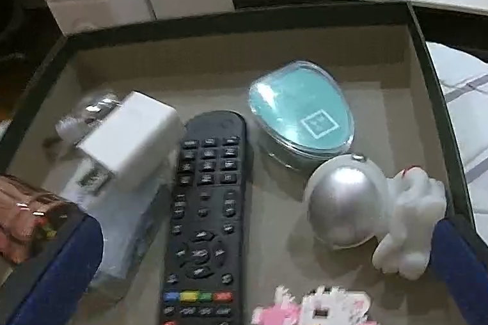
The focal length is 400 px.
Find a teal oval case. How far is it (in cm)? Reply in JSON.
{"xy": [304, 110], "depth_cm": 22.8}
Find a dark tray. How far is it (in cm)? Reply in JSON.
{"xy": [455, 155], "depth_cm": 16.8}
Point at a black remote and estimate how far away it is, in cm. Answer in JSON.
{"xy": [205, 232], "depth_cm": 20.2}
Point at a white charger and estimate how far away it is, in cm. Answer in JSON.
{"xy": [128, 142], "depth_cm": 20.1}
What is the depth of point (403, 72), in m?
0.28
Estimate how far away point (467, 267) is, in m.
0.08
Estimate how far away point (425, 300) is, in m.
0.17
